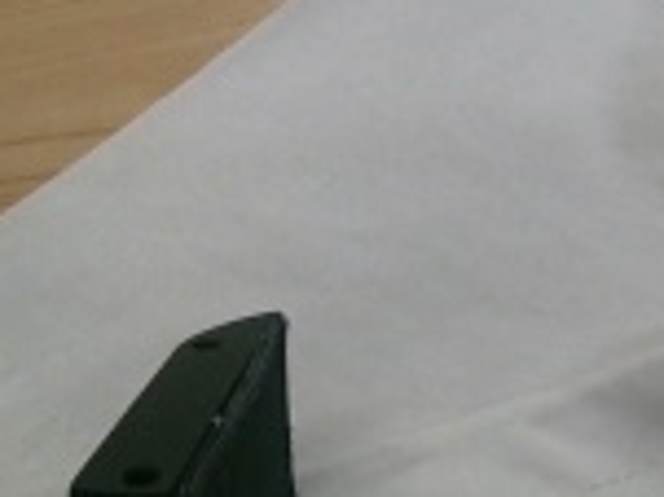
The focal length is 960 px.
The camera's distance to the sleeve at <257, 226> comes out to twelve centimetres.
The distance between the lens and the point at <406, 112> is thirteen centimetres.
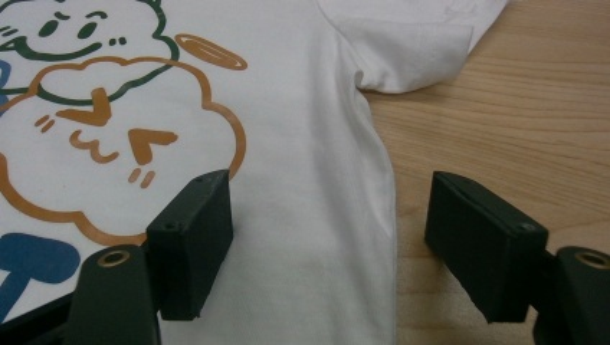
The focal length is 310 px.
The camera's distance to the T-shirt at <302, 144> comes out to twelve centimetres.
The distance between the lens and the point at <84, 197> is eleven centimetres.
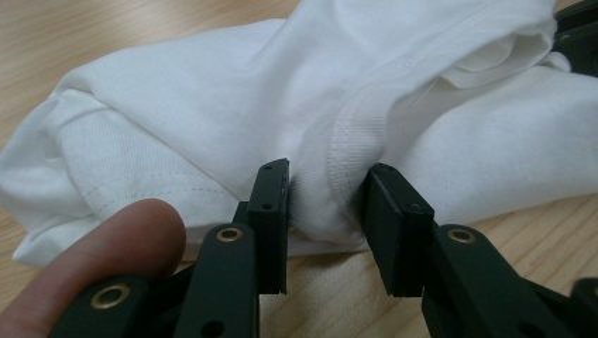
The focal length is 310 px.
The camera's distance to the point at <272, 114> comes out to eleven centimetres.
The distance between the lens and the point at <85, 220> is nine centimetres.
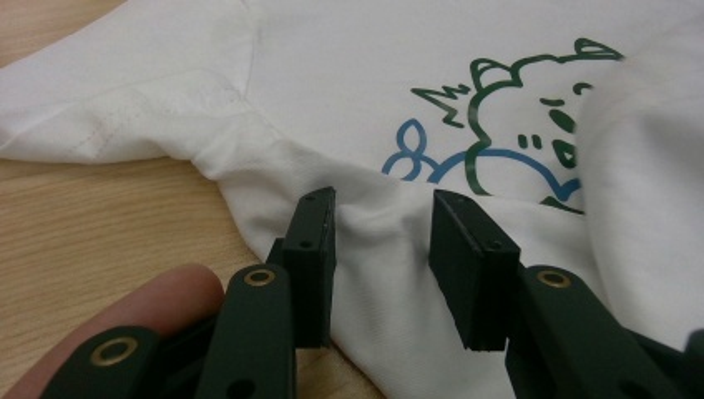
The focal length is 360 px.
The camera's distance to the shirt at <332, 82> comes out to fifteen centimetres.
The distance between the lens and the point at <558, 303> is six centimetres.
